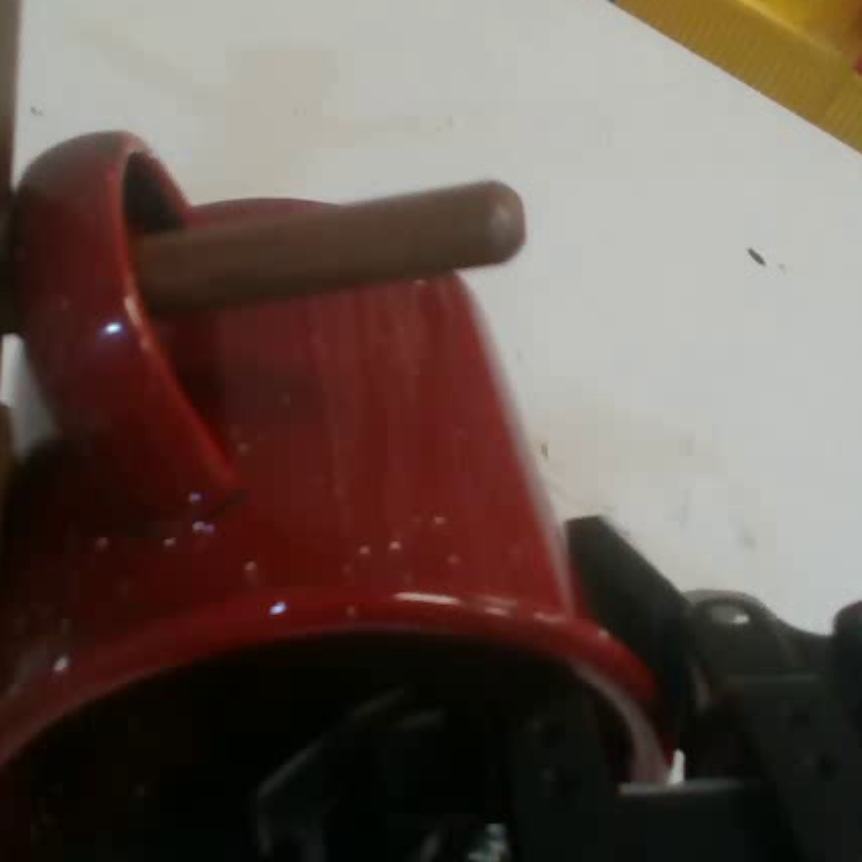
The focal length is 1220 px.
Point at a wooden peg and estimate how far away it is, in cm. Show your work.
Pixel: (335, 246)
Opposite edges: (137, 277), (522, 219)
Size in pixels = √((522 − 137)² + (277 − 219)²) = 389 px
Real size ≈ 4.4 cm
Depth = focal length × real size ÷ size in pixels = 1220 × 4.4 ÷ 389 = 13.8 cm
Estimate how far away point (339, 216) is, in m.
0.139
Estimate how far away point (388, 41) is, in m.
0.456
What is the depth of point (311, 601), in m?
0.122
